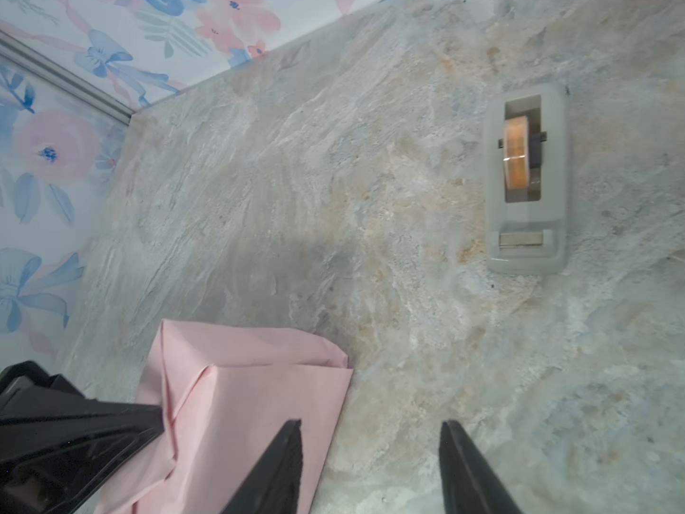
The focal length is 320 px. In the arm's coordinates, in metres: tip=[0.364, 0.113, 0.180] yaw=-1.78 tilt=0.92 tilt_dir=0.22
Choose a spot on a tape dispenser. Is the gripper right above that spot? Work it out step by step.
Tape dispenser: at (526, 182)
Where the gripper would land: (476, 400)
Error right in the image ≈ 0.055 m
Error up in the image ≈ 0.129 m
Image right, in the arm's axes = (cos(yaw), sin(yaw)) = (cos(-1.78), sin(-1.78)) = (-0.208, -0.978)
Image up, in the arm's axes = (-sin(yaw), cos(yaw)) = (0.978, -0.208)
Move = error right × image right + error up × image up = 0.055 × (-0.208, -0.978) + 0.129 × (0.978, -0.208) = (0.115, -0.081) m
Target = tip + move = (0.364, 0.113) + (0.115, -0.081) = (0.479, 0.032) m
Distance to move = √(0.115² + (-0.081)²) = 0.141 m
Lined up (within 0.02 m)? 0.141 ≥ 0.02, so no
